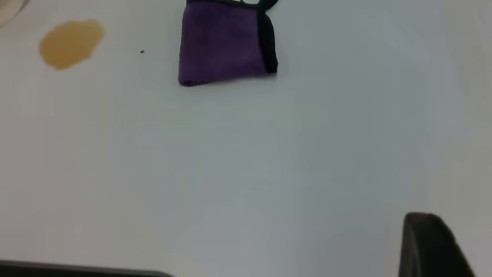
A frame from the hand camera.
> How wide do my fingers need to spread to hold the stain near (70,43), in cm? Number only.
8
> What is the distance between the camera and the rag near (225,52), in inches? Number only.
22
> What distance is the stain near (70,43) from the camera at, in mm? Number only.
590
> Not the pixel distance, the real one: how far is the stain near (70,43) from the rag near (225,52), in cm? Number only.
18
